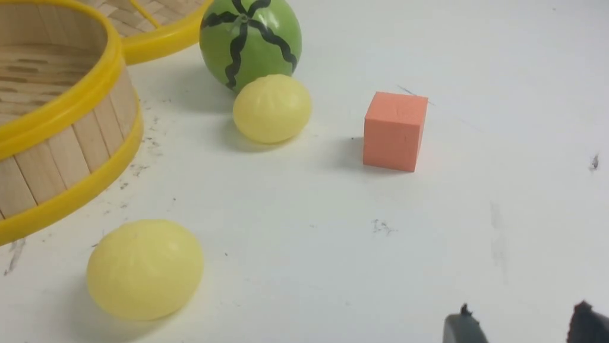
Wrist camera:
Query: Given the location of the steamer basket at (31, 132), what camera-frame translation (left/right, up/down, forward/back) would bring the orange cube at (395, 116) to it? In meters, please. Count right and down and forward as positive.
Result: -0.199, 0.016, -0.037
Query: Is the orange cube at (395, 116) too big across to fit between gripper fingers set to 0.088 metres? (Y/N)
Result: N
